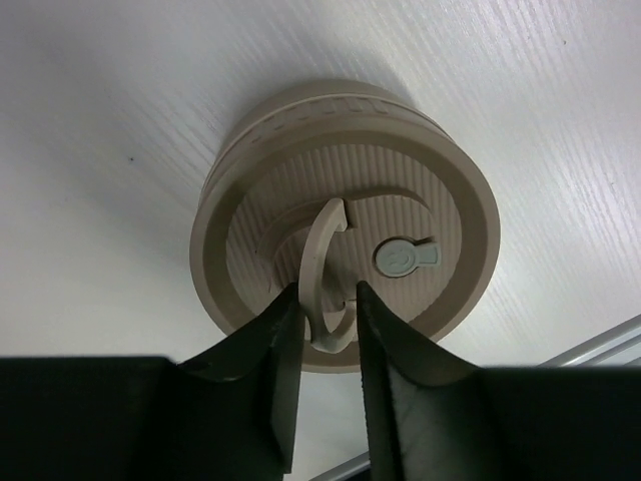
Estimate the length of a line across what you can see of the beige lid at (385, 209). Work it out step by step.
Real size ≈ 10.4 cm
Edge pixels: (199, 204), (497, 213)
Size in the image = √((497 - 199)² + (213 - 204)²) = 298 px
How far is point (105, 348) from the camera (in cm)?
24.0
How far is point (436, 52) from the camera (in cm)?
16.7
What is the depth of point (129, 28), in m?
0.149
